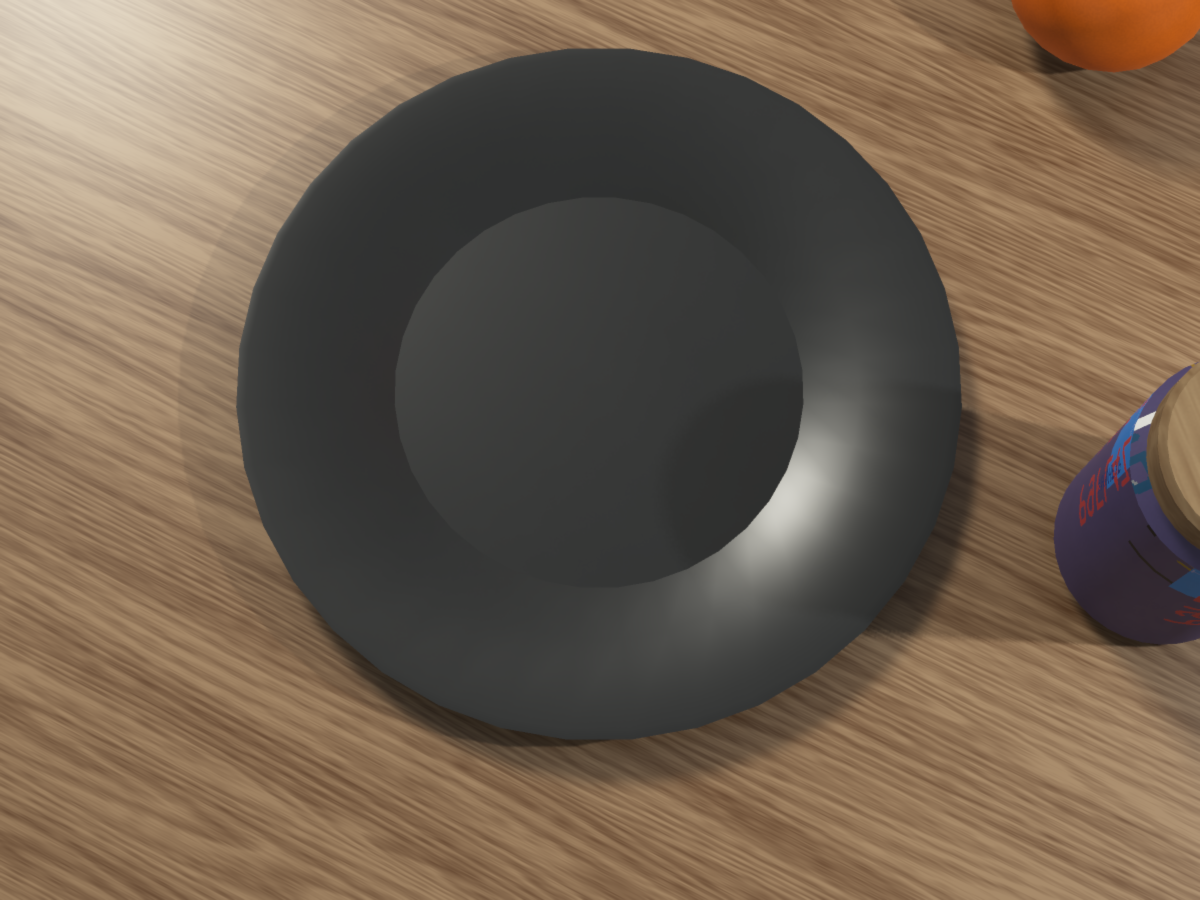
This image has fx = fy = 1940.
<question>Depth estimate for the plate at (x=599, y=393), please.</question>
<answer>About 625 mm.</answer>
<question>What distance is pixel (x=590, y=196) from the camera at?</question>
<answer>It's 643 mm away.</answer>
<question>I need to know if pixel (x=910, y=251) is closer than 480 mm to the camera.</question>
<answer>No.</answer>
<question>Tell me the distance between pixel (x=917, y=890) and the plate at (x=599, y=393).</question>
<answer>That's roughly 184 mm.</answer>
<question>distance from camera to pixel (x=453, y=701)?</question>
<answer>It's roughly 588 mm from the lens.</answer>
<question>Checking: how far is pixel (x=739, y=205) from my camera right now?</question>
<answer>I'd say 638 mm.</answer>
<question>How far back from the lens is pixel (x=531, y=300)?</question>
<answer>Somewhere near 634 mm.</answer>
